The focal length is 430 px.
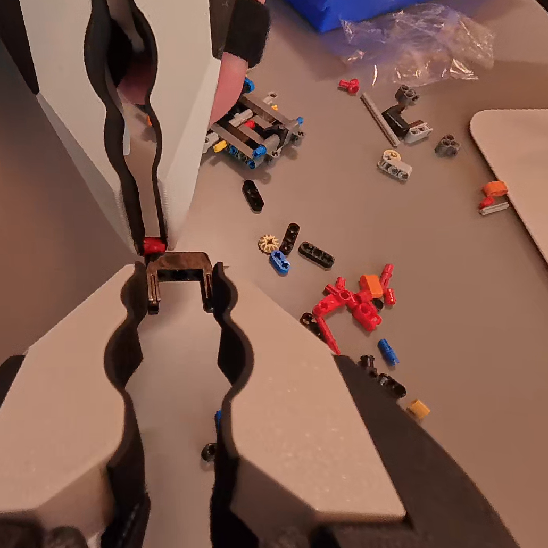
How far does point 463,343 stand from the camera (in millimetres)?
285

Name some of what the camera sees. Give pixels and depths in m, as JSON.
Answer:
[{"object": "loose plastic bag", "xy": [415, 47], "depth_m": 0.416}, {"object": "bracket", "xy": [180, 266], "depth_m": 0.148}, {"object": "red pin", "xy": [154, 244], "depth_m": 0.149}]

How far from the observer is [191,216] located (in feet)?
0.886

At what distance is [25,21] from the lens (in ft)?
0.441

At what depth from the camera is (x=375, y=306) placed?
27.5 centimetres

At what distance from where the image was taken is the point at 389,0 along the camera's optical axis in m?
0.438

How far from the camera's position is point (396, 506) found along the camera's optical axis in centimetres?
6.7

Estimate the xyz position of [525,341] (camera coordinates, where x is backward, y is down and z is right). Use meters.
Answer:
(-0.301, 0.044, 0.145)

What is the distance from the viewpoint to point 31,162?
0.252m

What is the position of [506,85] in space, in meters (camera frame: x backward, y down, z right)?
(-0.446, -0.160, 0.189)

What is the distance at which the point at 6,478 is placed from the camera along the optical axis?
0.057 metres
